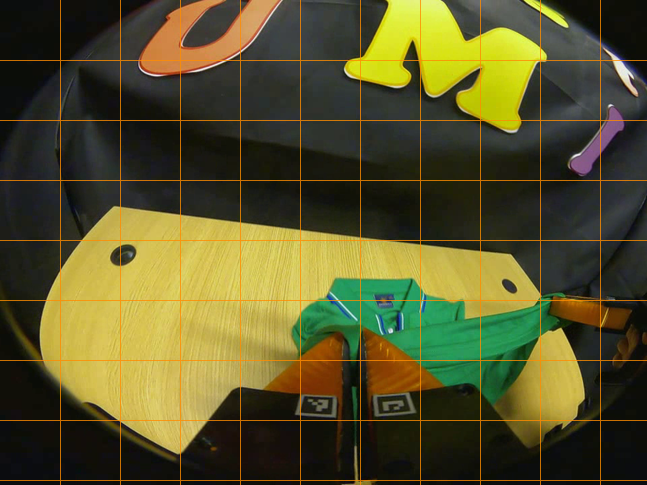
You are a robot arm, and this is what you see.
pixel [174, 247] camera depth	0.355 m
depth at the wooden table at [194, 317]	0.258 m
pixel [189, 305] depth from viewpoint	0.270 m
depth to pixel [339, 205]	0.429 m
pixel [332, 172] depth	0.378 m
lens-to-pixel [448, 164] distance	0.345 m
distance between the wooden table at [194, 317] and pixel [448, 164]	0.531 m
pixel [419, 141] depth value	0.322 m
